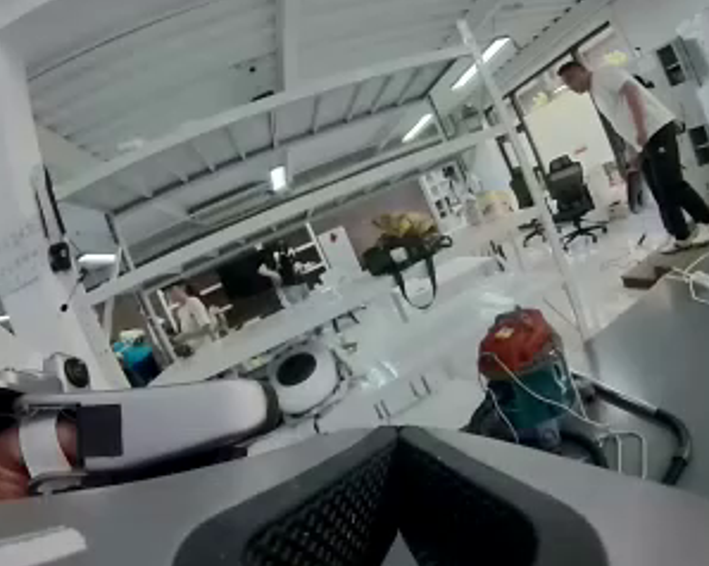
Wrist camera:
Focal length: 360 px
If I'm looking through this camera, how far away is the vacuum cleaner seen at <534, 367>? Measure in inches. About 43.0 in.
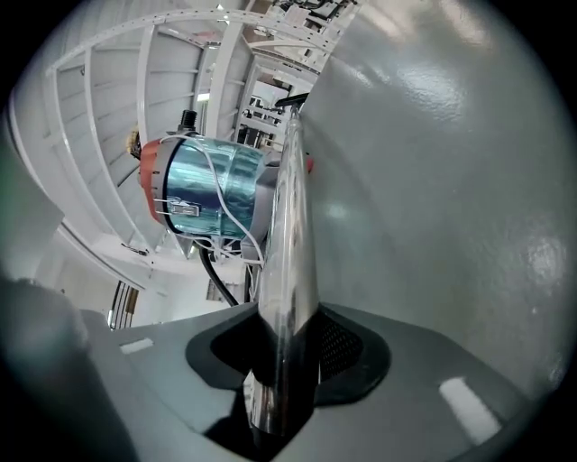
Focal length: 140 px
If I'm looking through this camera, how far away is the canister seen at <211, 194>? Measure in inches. About 10.9 in.
